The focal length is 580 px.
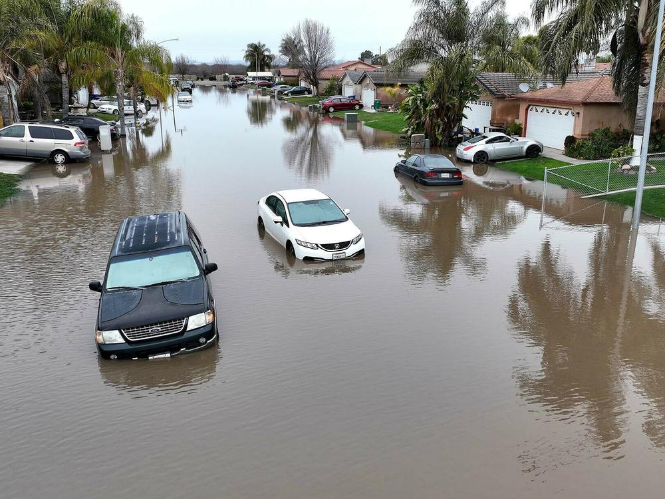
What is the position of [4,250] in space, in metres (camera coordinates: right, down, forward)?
(-8.24, 0.03, 14.65)

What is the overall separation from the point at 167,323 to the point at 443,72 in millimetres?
26654

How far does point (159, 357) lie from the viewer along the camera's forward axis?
9320 mm

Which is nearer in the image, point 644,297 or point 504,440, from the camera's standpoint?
point 504,440

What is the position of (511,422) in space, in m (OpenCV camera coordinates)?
(2.33, 2.25, 7.62)

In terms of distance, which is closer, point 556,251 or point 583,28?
point 556,251

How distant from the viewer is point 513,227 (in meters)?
17.0

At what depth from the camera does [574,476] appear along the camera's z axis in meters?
6.61

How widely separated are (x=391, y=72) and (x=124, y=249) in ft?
86.8

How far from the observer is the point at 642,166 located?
1597 centimetres

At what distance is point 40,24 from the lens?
32656 mm

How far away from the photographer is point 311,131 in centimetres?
4359

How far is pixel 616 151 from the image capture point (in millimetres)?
24797

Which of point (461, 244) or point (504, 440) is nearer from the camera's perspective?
point (504, 440)

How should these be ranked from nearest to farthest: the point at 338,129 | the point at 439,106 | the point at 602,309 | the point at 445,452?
the point at 445,452, the point at 602,309, the point at 439,106, the point at 338,129

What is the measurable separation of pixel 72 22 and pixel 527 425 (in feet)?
121

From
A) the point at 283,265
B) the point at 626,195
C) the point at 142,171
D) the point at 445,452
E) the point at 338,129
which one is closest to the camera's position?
the point at 445,452

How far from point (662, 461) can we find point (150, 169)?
78.7 ft

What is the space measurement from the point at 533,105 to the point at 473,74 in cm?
386

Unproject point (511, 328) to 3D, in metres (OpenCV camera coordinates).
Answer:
(3.19, 1.40, 10.38)

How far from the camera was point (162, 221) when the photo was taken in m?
11.9

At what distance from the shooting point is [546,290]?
39.7 feet

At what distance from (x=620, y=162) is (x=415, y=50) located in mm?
14663
